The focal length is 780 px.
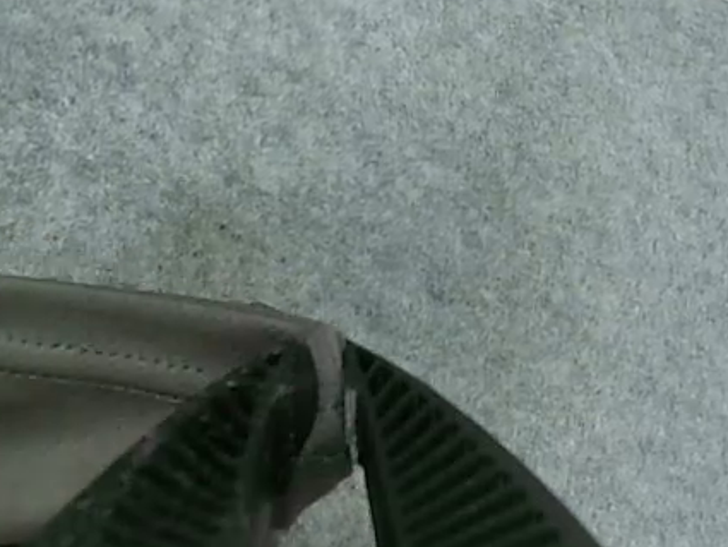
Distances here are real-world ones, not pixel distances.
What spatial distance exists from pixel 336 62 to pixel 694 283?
8.11 inches

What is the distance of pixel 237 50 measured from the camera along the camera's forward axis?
0.29 m

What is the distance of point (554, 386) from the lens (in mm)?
336

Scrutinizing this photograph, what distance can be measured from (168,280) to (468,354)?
12.5cm

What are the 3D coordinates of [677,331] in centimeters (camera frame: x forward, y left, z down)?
(37.0, -14.9, 2.8)

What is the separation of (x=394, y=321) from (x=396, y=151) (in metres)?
0.07

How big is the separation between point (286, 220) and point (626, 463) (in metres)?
0.19

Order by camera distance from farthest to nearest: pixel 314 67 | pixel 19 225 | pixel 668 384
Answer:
pixel 668 384 → pixel 314 67 → pixel 19 225

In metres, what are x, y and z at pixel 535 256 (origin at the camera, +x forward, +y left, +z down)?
(0.339, -0.075, -0.008)

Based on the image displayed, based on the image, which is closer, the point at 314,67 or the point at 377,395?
the point at 377,395

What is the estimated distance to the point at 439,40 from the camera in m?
0.33

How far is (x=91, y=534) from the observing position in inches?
3.53

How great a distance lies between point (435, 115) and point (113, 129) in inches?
5.14

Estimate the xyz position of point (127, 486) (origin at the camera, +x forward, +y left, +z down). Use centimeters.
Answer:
(9.6, 2.9, 2.6)

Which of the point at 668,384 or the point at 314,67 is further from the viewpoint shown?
the point at 668,384

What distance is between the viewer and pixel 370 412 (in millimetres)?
118

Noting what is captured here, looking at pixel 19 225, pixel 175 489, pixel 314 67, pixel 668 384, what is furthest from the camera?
pixel 668 384

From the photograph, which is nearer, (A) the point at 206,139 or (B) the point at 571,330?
(A) the point at 206,139

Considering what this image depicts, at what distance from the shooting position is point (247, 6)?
0.29 meters

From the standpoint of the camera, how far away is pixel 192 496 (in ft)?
0.32

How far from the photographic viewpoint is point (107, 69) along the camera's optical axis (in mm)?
268

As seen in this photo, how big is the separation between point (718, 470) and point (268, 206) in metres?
0.25

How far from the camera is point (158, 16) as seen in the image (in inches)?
10.95
